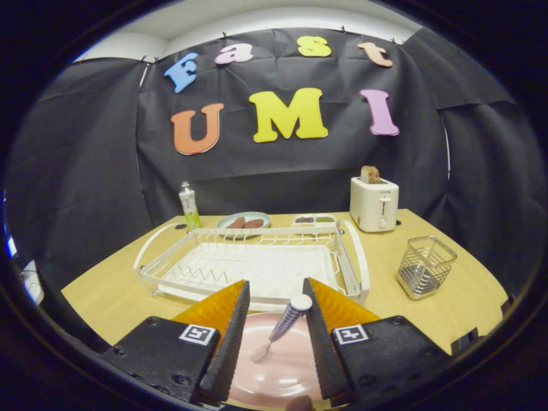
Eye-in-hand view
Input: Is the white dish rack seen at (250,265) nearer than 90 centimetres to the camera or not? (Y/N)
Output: Y.
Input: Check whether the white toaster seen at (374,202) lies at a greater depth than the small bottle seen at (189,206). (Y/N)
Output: N.
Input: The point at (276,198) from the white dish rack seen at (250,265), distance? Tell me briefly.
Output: It comes to 49.3 centimetres.
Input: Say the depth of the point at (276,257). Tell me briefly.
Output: About 43.0 centimetres from the camera.
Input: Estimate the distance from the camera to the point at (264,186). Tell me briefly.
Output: 83.5 centimetres or so.
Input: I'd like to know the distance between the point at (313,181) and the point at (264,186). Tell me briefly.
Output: I'd say 22.6 centimetres.
